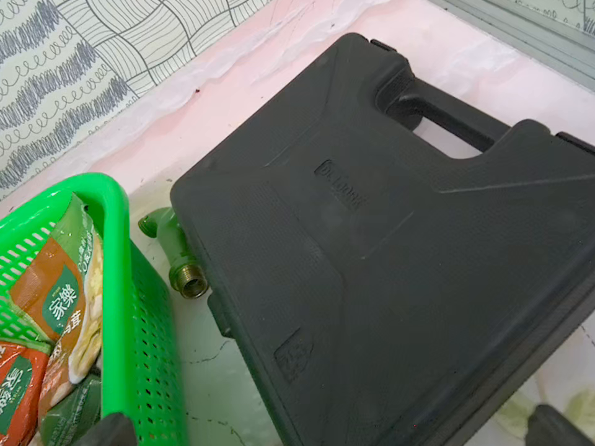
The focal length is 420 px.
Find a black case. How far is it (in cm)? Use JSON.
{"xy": [410, 247], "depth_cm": 19.7}
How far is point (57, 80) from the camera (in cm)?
53.6
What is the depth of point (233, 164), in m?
0.288
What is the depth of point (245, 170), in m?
0.279
